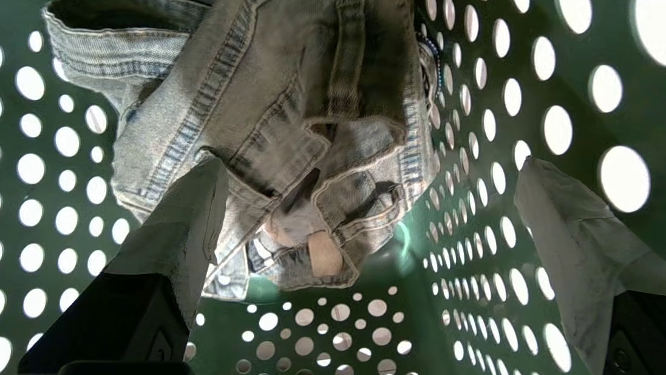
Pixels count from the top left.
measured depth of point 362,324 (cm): 41
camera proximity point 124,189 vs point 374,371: point 124,189
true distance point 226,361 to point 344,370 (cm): 11
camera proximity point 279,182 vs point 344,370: point 279,182
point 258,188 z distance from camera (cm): 25
